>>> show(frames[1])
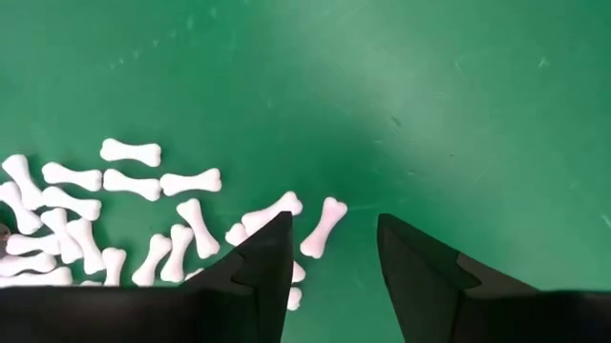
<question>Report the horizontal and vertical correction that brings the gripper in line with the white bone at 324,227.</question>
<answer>left 0.4cm, then down 0.7cm</answer>
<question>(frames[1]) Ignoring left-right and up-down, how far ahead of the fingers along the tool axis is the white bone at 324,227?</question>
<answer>approximately 1.1cm</answer>
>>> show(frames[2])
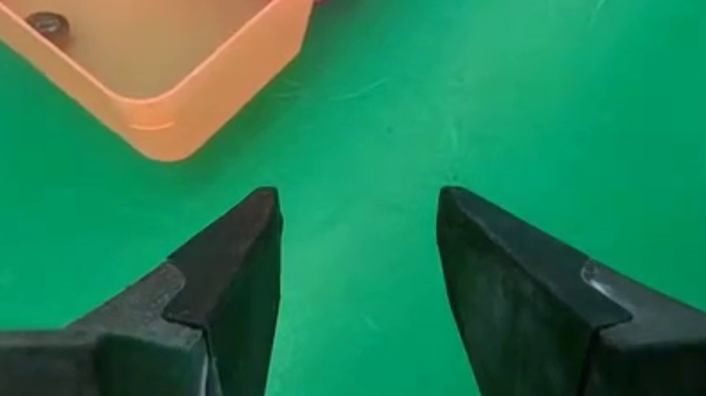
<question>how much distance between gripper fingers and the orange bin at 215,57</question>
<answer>approximately 14.8cm</answer>
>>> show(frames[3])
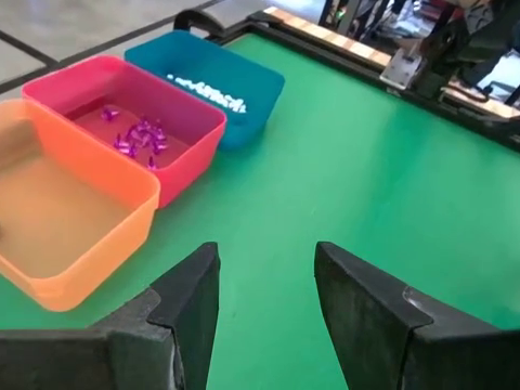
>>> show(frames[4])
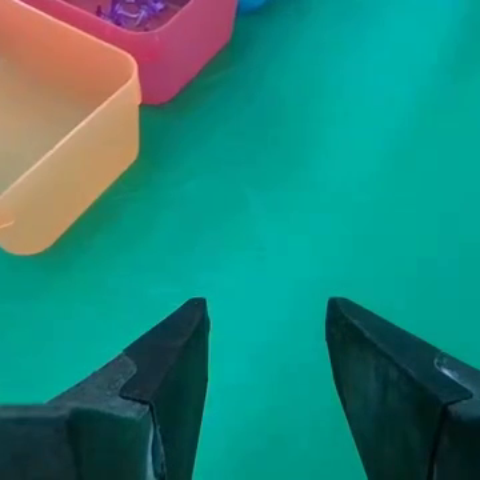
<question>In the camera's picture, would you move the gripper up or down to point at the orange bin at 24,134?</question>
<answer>up</answer>
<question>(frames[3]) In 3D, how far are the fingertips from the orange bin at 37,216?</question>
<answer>approximately 31.2cm</answer>
